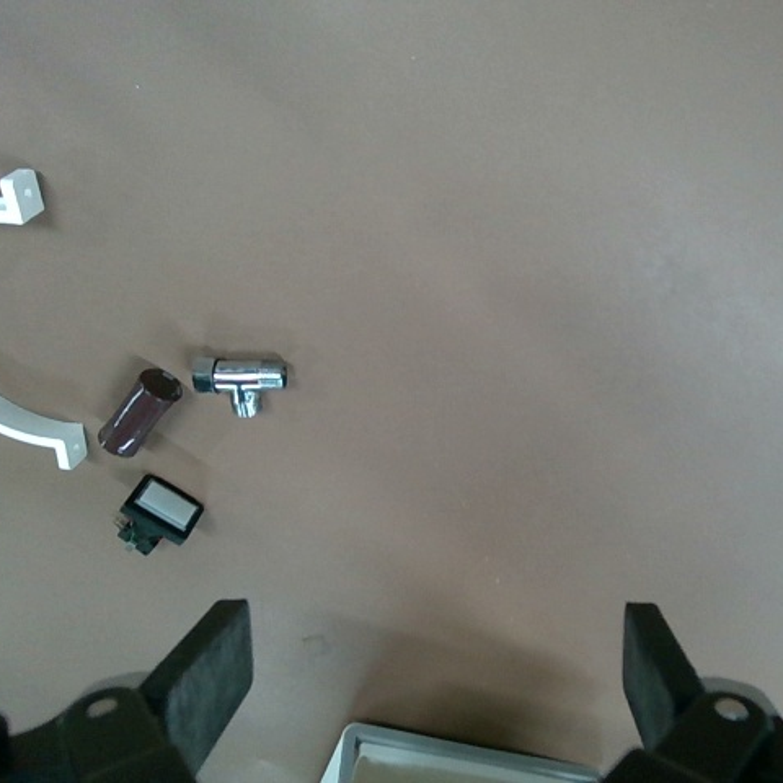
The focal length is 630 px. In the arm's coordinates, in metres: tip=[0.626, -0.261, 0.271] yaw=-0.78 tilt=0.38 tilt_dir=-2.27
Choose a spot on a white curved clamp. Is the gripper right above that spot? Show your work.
White curved clamp: pixel (20, 203)
Going straight down, the gripper lands at: (444, 302)
Error right in the image ~ -0.239 m
Error up in the image ~ 0.074 m
Image right, in the arm's axes = (cos(yaw), sin(yaw)) = (cos(-0.78), sin(-0.78)) = (0.711, -0.703)
Image up, in the arm's axes = (-sin(yaw), cos(yaw)) = (0.703, 0.711)
Move = error right * image right + error up * image up = -0.239 * (0.711, -0.703) + 0.074 * (0.703, 0.711) = (-0.118, 0.221) m
New position = tip + move = (0.626, -0.261) + (-0.118, 0.221) = (0.508, -0.040) m
Length of the move = sqrt((-0.118)**2 + 0.221**2) = 0.251 m
Lined up (within 0.02 m)? 0.251 >= 0.02, so no
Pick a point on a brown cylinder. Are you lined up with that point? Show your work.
Brown cylinder: pixel (157, 390)
Going straight down, the gripper lands at: (444, 302)
Error right in the image ~ -0.193 m
Error up in the image ~ -0.048 m
Image right, in the arm's axes = (cos(yaw), sin(yaw)) = (cos(-0.78), sin(-0.78)) = (0.711, -0.703)
Image up, in the arm's axes = (-sin(yaw), cos(yaw)) = (0.703, 0.711)
Move = error right * image right + error up * image up = -0.193 * (0.711, -0.703) + (-0.048) * (0.703, 0.711) = (-0.171, 0.102) m
New position = tip + move = (0.626, -0.261) + (-0.171, 0.102) = (0.455, -0.159) m
Length of the move = sqrt((-0.171)**2 + 0.102**2) = 0.199 m
Lined up (within 0.02 m)? 0.199 >= 0.02, so no
